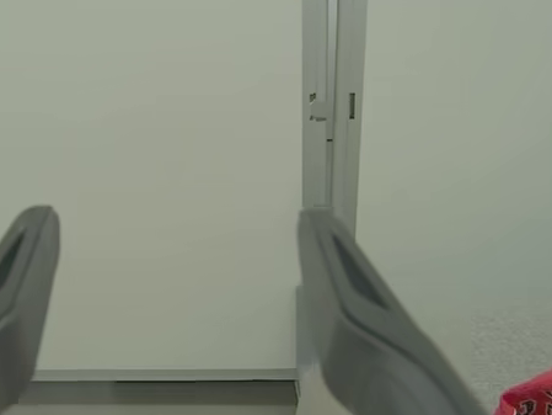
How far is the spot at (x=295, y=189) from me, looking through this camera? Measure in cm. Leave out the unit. 86.2
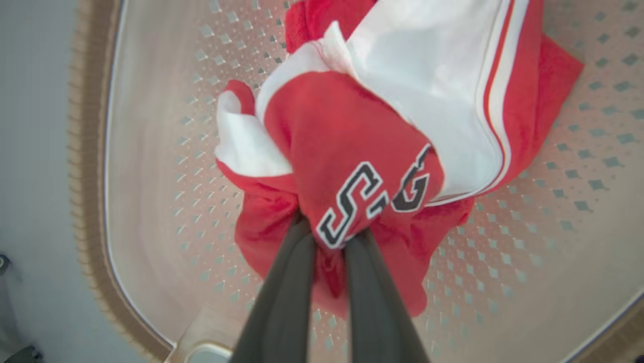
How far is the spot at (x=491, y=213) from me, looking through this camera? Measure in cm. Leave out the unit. 19.2
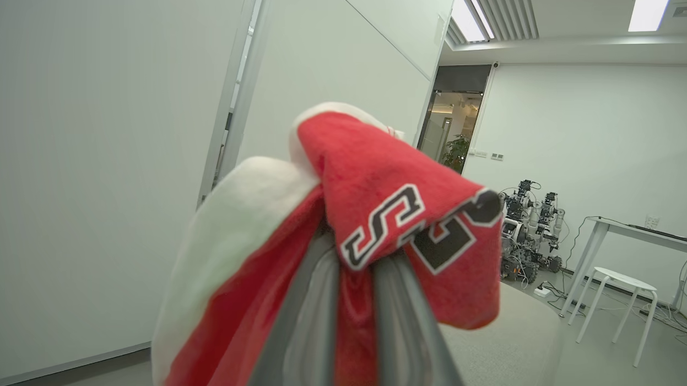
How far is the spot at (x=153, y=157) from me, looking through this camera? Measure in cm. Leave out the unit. 62.6
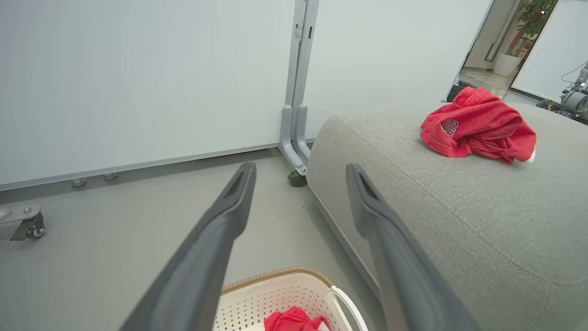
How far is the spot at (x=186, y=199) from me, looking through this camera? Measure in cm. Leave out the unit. 69.7
